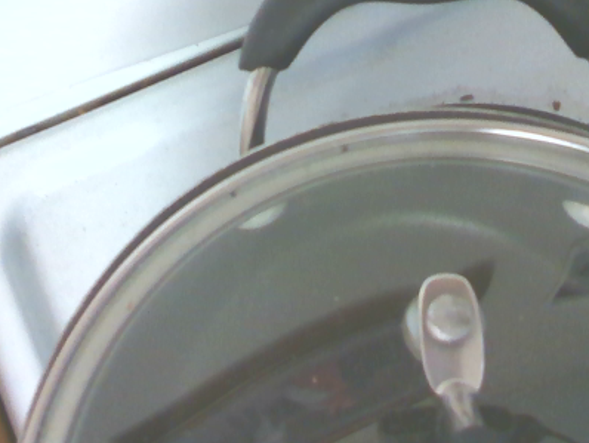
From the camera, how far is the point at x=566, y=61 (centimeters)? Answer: 28.9 centimeters
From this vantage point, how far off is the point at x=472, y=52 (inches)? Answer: 11.4 inches
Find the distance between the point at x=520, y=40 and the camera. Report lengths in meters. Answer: 0.289 meters
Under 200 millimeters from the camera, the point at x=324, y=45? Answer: no
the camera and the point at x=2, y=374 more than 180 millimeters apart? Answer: yes
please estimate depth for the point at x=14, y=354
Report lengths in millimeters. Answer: 292 millimeters
